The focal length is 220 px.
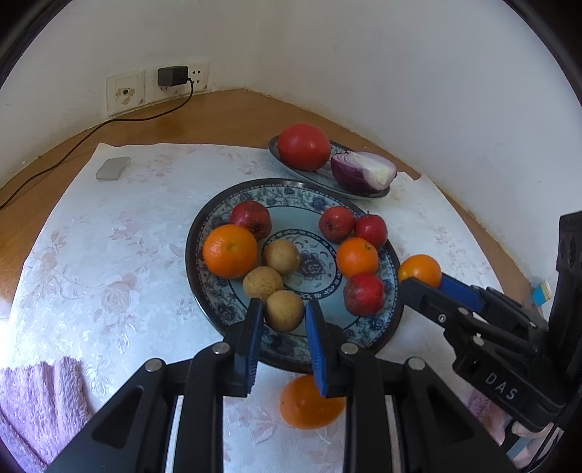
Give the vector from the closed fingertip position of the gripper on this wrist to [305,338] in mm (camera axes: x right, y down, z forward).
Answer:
(16, 22, 4)

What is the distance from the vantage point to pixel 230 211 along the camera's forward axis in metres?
0.182

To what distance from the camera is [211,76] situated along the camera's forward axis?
432 millimetres

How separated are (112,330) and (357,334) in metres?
0.166

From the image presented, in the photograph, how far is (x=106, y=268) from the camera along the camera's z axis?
0.130 m

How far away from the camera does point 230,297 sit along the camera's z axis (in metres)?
0.138

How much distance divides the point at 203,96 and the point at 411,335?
0.610 m

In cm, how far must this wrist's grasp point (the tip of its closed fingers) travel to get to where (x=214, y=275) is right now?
4.9

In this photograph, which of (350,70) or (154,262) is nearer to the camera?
(154,262)

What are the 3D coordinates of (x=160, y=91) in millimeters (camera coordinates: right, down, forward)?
(-265, -346, 346)

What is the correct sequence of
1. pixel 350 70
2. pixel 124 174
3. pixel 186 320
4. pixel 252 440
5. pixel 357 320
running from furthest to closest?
pixel 350 70, pixel 124 174, pixel 357 320, pixel 186 320, pixel 252 440

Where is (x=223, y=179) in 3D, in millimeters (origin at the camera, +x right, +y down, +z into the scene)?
(-62, -73, 224)

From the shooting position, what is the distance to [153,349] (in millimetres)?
109

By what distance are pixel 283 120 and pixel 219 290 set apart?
0.395m

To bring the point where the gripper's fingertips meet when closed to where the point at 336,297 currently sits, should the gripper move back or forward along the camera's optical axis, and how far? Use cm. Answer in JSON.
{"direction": "forward", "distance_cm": 3.1}

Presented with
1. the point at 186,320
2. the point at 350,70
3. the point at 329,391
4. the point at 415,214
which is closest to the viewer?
the point at 329,391

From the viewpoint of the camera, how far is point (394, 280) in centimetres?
17.2

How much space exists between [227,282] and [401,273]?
120 millimetres

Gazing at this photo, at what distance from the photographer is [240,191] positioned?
192mm

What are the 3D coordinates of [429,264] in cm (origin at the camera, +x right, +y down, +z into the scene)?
(10.0, 1.1, 12.8)

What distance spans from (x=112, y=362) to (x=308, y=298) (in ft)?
0.464

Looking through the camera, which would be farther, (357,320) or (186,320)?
(357,320)

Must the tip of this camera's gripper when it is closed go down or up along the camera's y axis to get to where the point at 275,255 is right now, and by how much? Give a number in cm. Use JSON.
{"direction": "up", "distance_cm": 3.0}

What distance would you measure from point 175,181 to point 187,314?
0.145m

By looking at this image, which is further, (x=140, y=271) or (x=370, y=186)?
(x=370, y=186)

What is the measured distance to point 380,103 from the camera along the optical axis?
397 mm

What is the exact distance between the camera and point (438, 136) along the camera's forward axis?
362 mm
